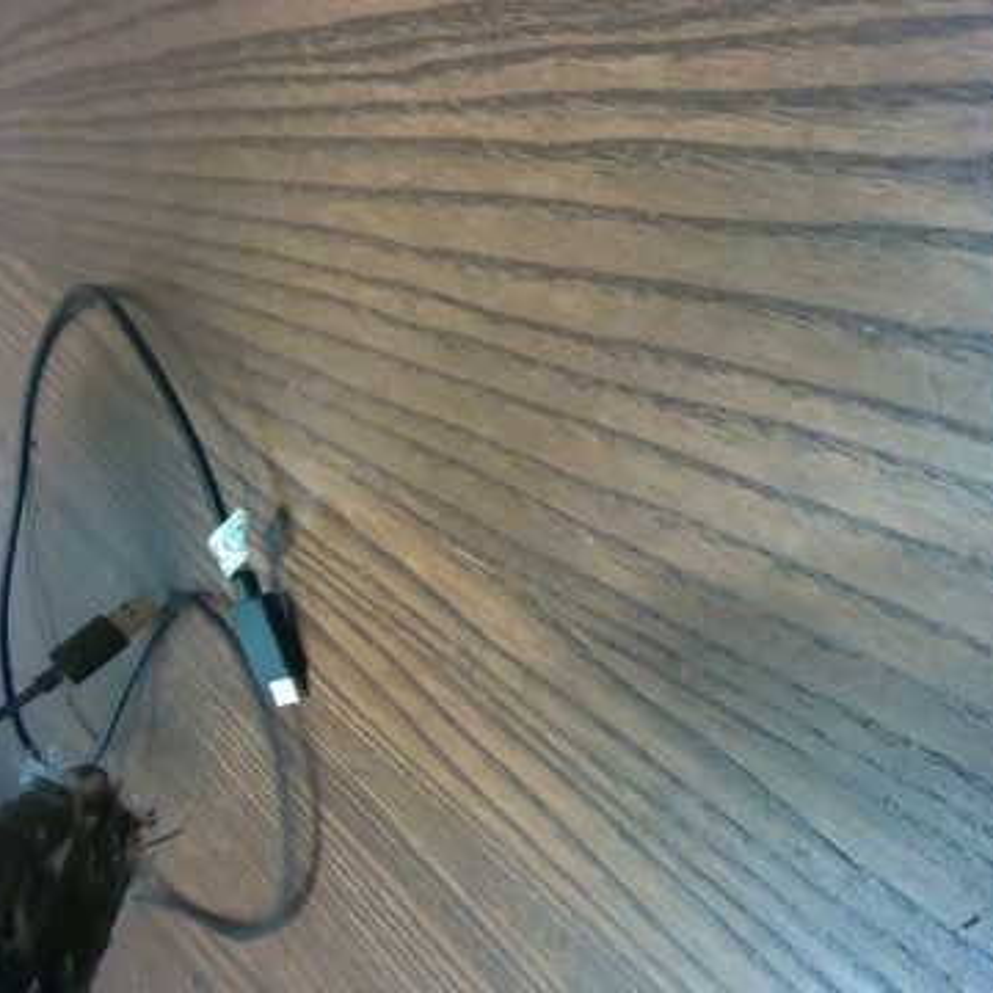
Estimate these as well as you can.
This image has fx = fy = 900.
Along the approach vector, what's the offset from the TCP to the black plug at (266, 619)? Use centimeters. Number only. 10.8
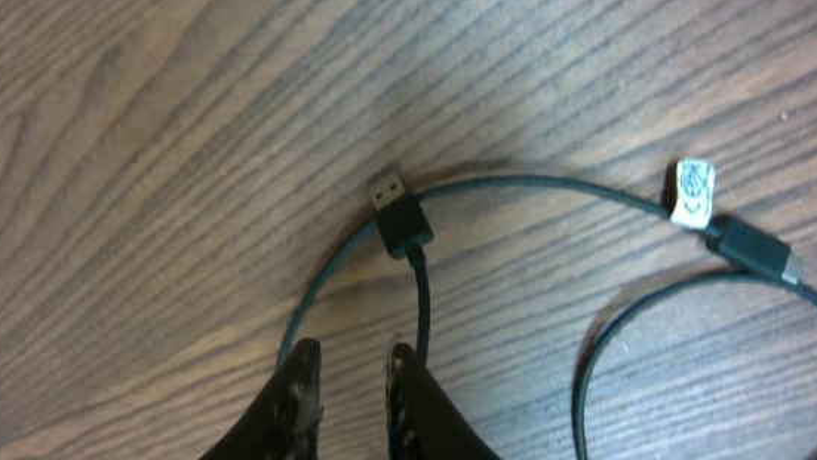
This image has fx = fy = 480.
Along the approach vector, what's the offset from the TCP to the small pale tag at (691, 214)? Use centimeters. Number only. 5.6
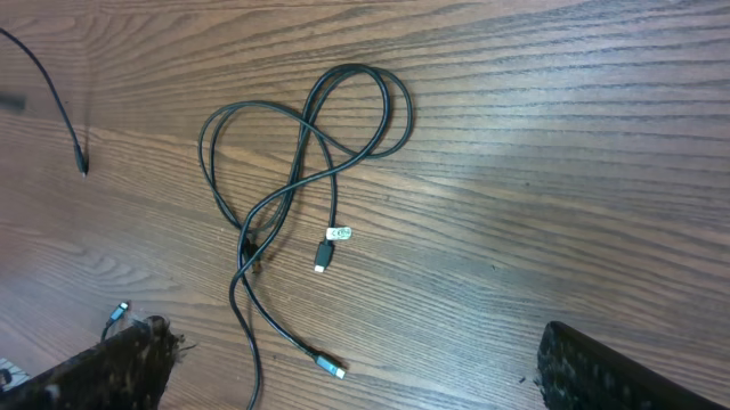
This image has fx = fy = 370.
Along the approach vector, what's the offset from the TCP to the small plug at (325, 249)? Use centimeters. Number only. 19.8
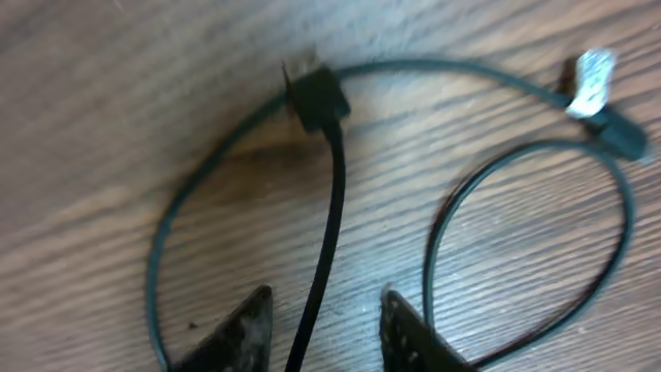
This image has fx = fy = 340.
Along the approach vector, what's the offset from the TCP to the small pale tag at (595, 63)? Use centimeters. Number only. 4.7
